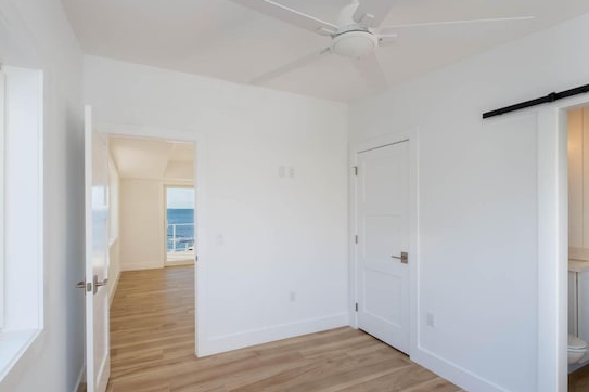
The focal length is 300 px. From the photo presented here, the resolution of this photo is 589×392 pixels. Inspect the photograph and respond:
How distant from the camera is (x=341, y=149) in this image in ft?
12.1

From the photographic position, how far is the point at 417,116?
9.44ft

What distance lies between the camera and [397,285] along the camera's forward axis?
3039mm

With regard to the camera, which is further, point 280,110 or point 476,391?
point 280,110

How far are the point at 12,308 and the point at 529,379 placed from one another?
9.93 ft

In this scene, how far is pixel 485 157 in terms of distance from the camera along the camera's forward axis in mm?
2346

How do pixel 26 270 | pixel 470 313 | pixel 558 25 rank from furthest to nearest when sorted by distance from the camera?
pixel 470 313 → pixel 558 25 → pixel 26 270

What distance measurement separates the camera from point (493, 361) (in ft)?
7.29

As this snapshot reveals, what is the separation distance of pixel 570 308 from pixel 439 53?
2509 mm

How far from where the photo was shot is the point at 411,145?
2891 millimetres

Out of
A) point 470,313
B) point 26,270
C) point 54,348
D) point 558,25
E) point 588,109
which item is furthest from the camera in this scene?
point 588,109

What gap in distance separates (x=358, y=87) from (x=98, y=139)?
2.41 metres

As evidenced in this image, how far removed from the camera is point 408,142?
294cm

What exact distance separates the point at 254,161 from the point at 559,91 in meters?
2.43

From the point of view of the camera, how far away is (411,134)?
290cm

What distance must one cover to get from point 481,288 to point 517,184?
0.82 metres

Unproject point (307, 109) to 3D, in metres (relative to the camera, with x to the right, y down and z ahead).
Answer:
(0.14, -0.97, 3.49)

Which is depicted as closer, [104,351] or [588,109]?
[104,351]

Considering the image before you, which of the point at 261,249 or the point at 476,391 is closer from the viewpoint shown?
the point at 476,391

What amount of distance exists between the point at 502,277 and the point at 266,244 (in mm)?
2073

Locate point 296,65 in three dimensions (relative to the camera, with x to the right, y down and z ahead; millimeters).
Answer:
(11, -814, 1931)

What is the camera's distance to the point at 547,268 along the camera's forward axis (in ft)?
6.41

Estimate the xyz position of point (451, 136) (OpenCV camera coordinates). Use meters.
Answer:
(1.31, -0.49, 2.58)
